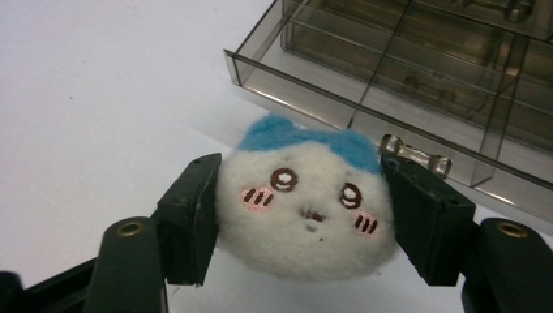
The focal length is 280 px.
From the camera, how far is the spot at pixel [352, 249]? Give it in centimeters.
8.1 cm
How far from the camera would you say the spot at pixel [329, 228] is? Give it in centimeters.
8.0 cm
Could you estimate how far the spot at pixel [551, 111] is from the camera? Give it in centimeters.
18.4 cm
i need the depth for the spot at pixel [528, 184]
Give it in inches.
4.9 in
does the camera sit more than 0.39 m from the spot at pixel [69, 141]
No
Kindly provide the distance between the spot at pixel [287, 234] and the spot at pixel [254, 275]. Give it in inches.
3.7 in
